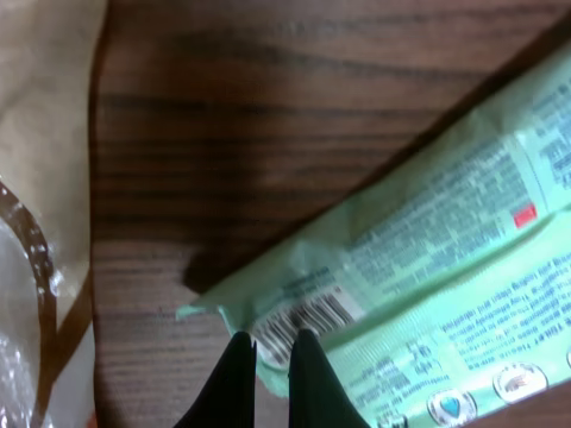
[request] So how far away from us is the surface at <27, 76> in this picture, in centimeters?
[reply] 7.1 cm
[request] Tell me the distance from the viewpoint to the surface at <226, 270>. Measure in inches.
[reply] 4.3 in
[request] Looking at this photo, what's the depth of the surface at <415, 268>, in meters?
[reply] 0.093 m
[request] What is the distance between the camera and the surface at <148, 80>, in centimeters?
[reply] 8.9 cm
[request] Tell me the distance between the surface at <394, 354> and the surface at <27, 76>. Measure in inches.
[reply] 4.1 in
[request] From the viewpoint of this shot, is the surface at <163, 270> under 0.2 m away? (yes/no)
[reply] Yes
